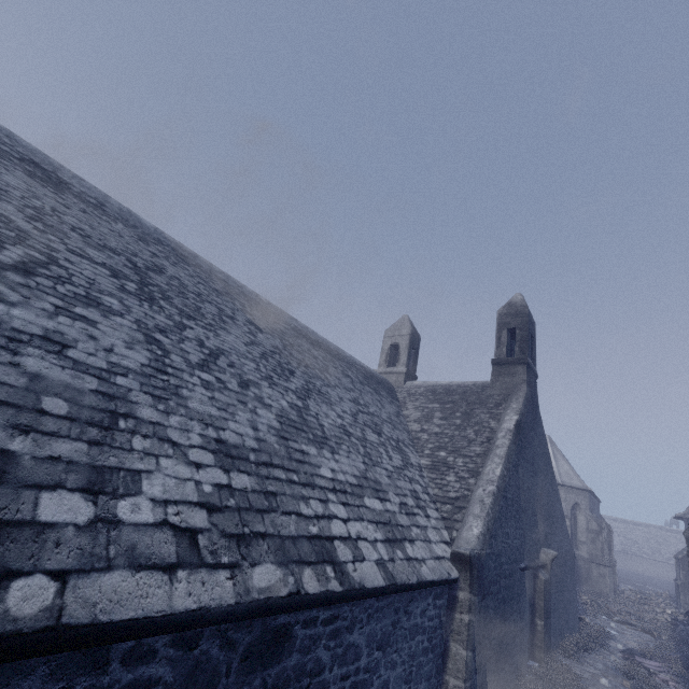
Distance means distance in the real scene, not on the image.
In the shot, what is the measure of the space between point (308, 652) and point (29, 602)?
2.91 metres

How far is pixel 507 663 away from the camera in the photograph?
26.3 feet

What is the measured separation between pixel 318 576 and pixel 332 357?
8.88 metres

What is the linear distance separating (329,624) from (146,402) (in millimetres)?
3358

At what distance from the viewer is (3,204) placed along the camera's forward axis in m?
5.11

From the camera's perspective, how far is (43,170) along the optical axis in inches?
283

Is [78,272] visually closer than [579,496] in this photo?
Yes

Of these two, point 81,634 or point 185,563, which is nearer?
point 81,634

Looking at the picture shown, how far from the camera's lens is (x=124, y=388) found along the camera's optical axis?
3.88m

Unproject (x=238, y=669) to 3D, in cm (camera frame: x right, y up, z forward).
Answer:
(-95, -292, 310)

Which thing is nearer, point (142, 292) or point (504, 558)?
point (142, 292)

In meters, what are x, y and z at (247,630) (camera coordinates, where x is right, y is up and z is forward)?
(-0.91, -2.66, 3.20)

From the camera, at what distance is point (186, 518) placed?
127 inches

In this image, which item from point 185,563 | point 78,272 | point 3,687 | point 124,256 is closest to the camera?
point 3,687

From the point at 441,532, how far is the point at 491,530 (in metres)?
1.06

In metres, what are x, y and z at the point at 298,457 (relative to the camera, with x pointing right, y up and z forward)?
(-0.73, -1.79, 5.49)

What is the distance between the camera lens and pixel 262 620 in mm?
3354

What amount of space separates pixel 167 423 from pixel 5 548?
1849mm

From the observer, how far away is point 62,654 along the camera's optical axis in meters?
2.21

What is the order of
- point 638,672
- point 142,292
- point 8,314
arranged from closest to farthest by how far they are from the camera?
1. point 8,314
2. point 142,292
3. point 638,672

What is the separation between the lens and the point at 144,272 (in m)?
6.73

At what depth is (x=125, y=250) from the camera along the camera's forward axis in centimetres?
696

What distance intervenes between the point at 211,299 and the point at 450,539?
766 cm
